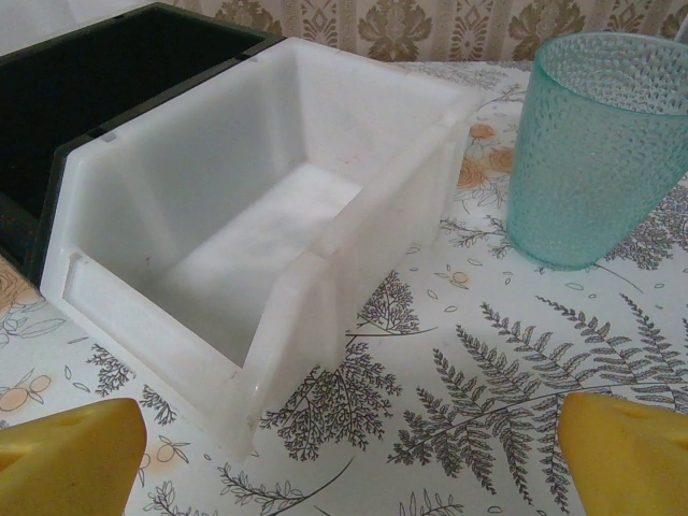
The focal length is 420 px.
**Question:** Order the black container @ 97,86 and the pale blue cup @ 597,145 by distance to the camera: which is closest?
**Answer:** the pale blue cup

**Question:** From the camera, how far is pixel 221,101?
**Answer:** around 208 mm

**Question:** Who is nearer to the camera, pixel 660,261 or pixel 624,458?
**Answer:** pixel 624,458

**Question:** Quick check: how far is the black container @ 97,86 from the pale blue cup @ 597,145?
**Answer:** around 289 mm

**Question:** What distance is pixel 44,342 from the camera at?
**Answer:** around 201 mm

